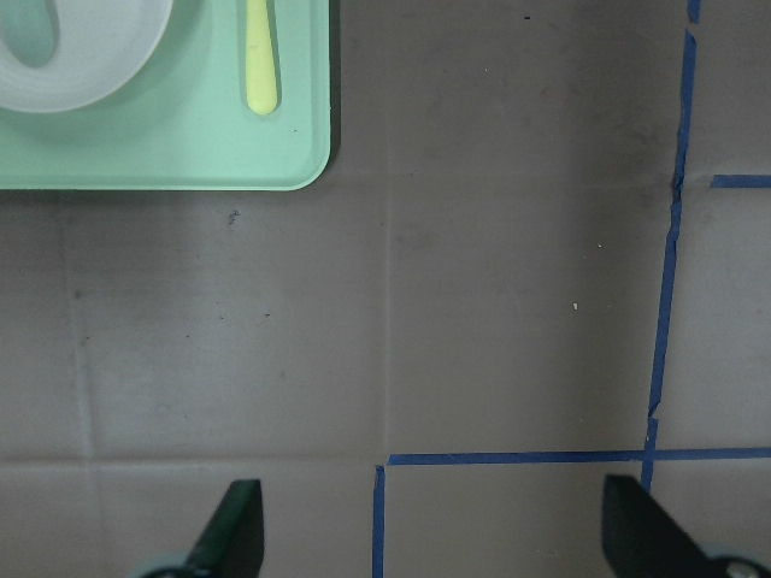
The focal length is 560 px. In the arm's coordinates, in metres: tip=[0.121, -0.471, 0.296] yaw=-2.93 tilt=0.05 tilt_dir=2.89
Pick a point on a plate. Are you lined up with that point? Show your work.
Plate: pixel (109, 39)
Where the gripper would land: (387, 313)
Error right in the image ≈ -0.199 m
Error up in the image ≈ 0.215 m
Image right, in the arm's axes = (cos(yaw), sin(yaw)) = (cos(-2.93), sin(-2.93)) = (-0.978, -0.210)
Image up, in the arm's axes = (-sin(yaw), cos(yaw)) = (0.210, -0.978)
Move = error right × image right + error up × image up = -0.199 × (-0.978, -0.210) + 0.215 × (0.210, -0.978) = (0.240, -0.168) m
Target = tip + move = (0.121, -0.471) + (0.240, -0.168) = (0.361, -0.639) m
Distance to move = √(0.240² + (-0.168)²) = 0.293 m
Lined up (within 0.02 m)? 0.293 ≥ 0.02, so no
